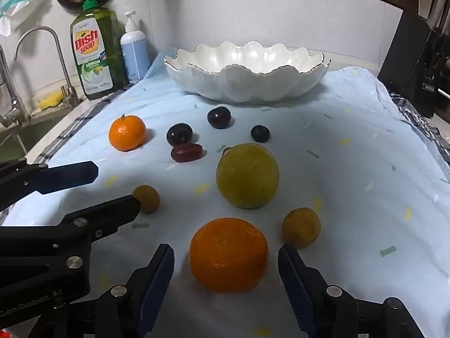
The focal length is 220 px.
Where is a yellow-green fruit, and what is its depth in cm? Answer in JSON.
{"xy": [247, 176], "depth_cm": 15.1}
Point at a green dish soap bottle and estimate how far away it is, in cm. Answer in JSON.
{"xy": [96, 57], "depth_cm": 36.4}
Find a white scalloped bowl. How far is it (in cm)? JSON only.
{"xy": [246, 71], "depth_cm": 23.9}
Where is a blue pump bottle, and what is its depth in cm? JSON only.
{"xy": [135, 50], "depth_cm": 39.8}
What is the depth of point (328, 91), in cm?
35.9
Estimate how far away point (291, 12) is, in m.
0.380
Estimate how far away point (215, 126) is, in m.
0.262
